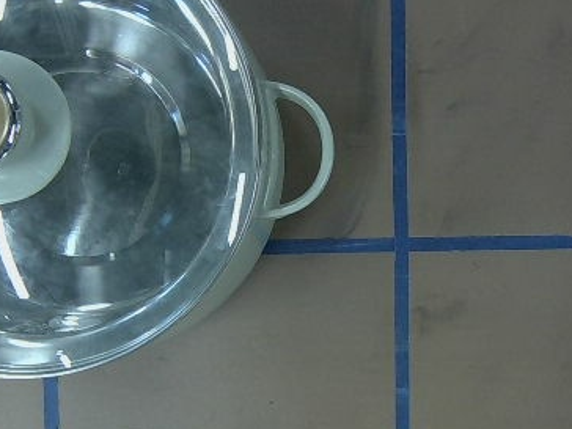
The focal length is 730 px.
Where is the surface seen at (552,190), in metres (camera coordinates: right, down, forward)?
(0.185, -0.017, 0.493)

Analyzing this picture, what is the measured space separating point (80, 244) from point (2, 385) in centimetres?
13.7

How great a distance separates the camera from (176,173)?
0.46 meters

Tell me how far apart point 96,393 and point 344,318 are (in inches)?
7.06

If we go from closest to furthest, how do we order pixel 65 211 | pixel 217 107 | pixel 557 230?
1. pixel 217 107
2. pixel 65 211
3. pixel 557 230

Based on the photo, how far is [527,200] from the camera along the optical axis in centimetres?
49.4

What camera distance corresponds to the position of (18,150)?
33.2cm

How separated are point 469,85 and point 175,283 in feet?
0.81

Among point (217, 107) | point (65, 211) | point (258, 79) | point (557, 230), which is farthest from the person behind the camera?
point (557, 230)

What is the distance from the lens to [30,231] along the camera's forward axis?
17.87 inches

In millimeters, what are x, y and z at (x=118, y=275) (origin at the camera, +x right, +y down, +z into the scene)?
(-100, 37, 449)

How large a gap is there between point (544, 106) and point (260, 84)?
21.8 cm

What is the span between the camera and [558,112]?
1.622 ft

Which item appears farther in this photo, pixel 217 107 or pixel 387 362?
pixel 387 362

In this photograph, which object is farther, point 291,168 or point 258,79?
point 291,168

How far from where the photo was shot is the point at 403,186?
1.643 ft

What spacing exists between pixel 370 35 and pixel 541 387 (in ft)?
0.90

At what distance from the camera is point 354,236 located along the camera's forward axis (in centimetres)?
50.2

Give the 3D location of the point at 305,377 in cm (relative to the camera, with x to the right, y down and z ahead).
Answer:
(1.3, 11.4, 50.2)

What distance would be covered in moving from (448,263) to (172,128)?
0.672ft

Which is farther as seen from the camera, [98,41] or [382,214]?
[382,214]

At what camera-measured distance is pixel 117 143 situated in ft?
1.51

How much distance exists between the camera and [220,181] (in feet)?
1.43
